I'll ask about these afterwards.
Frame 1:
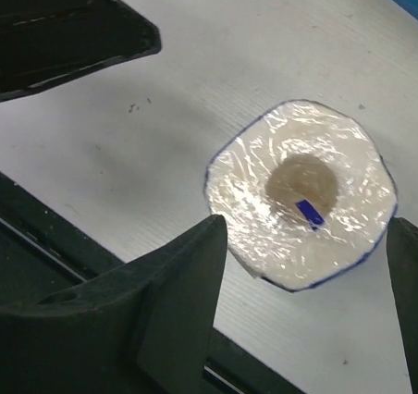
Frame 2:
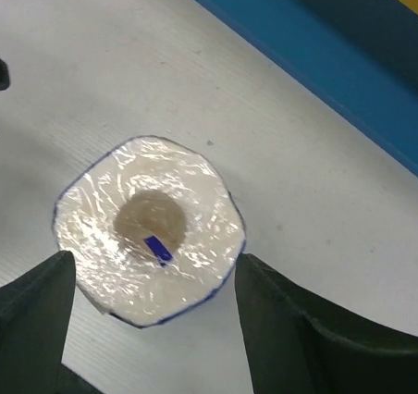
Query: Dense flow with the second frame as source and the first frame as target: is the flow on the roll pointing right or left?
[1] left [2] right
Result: 2
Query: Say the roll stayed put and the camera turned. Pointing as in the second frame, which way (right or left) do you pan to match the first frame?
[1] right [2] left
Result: 2
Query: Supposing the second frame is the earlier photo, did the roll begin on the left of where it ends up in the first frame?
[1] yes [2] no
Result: 1
